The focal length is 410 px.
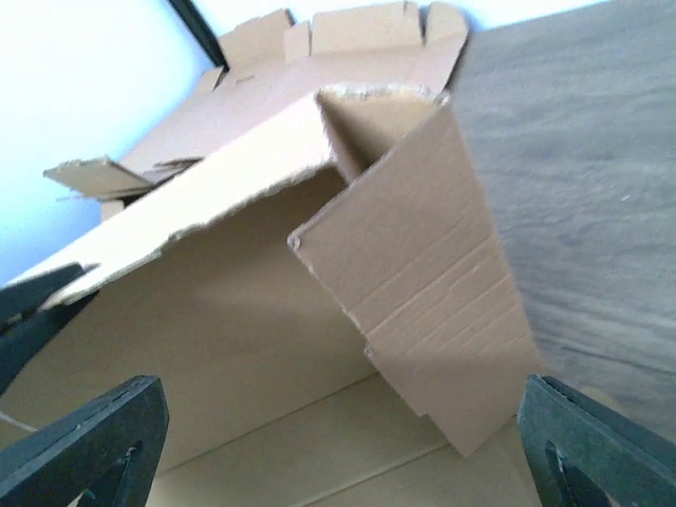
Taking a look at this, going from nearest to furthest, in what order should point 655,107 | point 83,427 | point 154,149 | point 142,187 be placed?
point 83,427, point 655,107, point 142,187, point 154,149

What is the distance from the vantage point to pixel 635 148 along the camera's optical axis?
293 mm

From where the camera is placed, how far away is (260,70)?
709 mm

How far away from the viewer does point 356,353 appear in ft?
0.862

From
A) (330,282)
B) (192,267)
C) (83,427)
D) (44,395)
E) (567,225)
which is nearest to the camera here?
(83,427)

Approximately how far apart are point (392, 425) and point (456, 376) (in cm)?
9.4

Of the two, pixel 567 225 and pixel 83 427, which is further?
pixel 567 225

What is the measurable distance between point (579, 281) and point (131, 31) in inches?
32.10

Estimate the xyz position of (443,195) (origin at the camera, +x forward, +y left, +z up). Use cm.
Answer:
(12.3, -3.2, 1.7)

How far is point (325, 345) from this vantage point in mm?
252

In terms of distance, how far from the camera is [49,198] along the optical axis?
669 millimetres

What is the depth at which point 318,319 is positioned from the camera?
0.778 feet

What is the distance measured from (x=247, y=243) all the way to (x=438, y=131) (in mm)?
112

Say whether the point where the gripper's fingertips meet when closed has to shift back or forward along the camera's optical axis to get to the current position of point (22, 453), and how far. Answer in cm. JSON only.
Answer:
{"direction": "back", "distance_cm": 3.4}

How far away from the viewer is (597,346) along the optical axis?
22.2cm

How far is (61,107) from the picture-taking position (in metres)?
0.665

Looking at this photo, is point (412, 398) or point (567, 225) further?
point (567, 225)

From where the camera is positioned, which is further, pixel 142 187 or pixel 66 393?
pixel 142 187

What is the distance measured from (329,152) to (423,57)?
0.480 metres

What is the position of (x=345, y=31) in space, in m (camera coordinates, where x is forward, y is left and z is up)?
(0.586, -0.014, 0.318)

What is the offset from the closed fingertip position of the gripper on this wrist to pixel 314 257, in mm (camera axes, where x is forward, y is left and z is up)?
(17, 7, 33)

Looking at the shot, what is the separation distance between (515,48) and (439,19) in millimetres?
130

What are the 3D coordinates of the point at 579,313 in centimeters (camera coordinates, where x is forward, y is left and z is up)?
(23.9, -14.2, -3.5)

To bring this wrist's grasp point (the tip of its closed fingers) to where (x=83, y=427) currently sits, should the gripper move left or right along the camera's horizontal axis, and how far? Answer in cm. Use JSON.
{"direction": "left", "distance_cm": 4.5}

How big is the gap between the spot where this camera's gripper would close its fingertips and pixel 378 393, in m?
0.183

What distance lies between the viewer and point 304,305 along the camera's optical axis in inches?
9.00

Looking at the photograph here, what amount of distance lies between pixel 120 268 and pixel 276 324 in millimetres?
115
